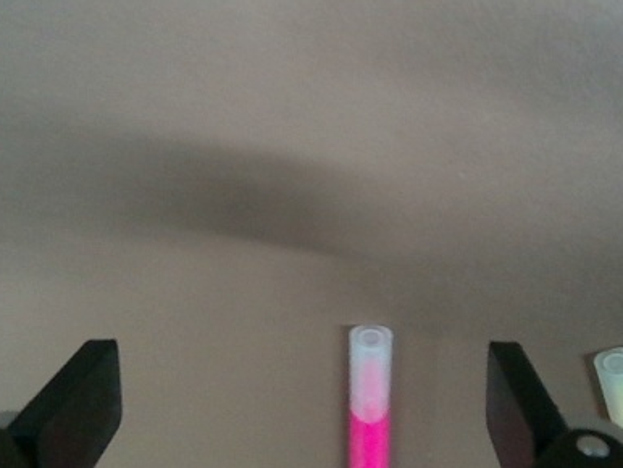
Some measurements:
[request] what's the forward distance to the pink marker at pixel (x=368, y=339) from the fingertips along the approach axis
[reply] 2.8 inches
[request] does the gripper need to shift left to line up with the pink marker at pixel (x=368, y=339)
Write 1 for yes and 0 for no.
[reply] 0
